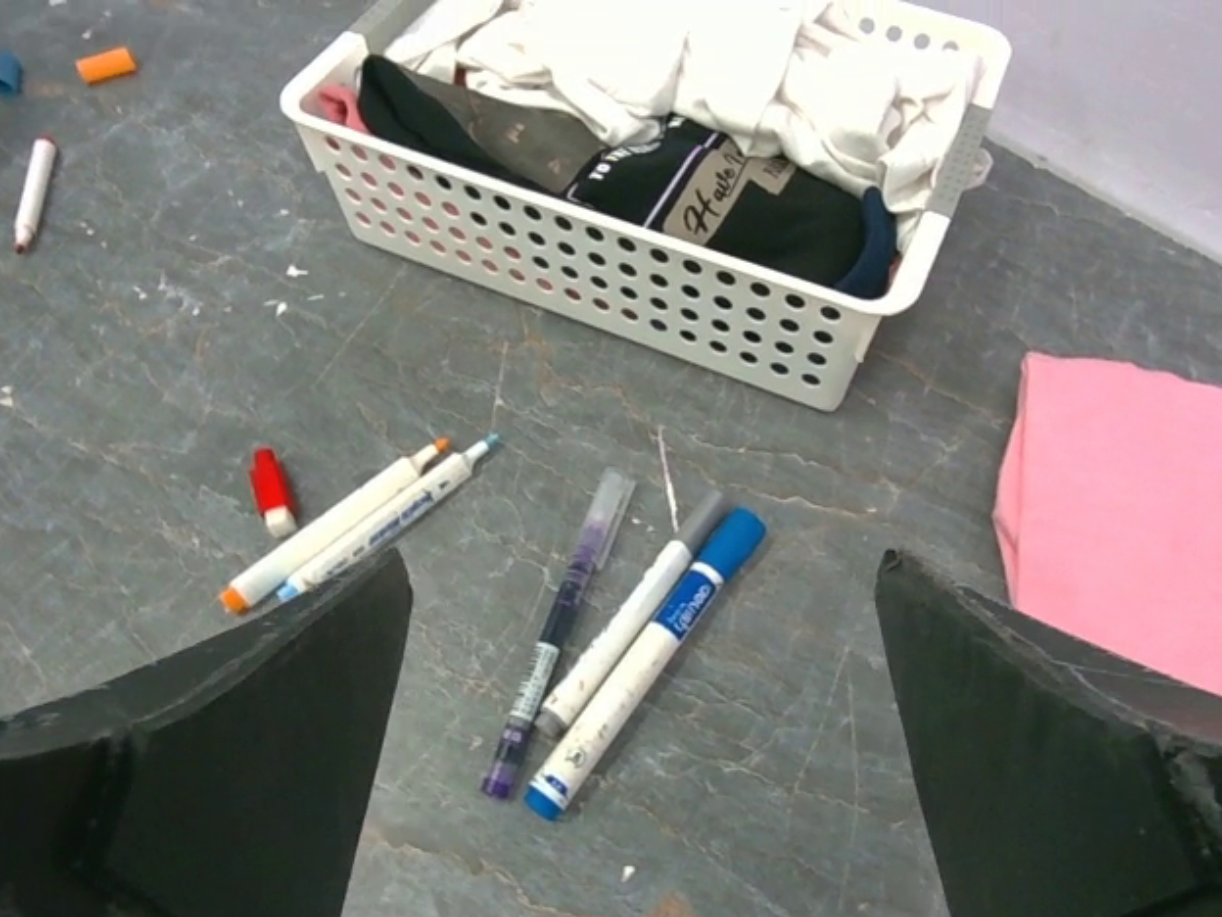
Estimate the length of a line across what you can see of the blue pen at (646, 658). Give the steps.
True size ≈ 14.2 cm
Opposite edges: (534, 811), (753, 515)
Apparent size = √((753 - 534)² + (811 - 515)²) = 368 px
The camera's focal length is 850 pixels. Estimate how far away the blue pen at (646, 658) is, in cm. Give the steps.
Depth = focal length · true size / apparent size = 850 · 14.2 / 368 = 32.8 cm
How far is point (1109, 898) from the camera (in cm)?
7.6
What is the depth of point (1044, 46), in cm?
47.9
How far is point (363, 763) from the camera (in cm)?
12.8
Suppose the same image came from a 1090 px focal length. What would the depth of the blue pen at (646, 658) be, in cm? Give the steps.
Depth = focal length · true size / apparent size = 1090 · 14.2 / 368 = 42.1 cm
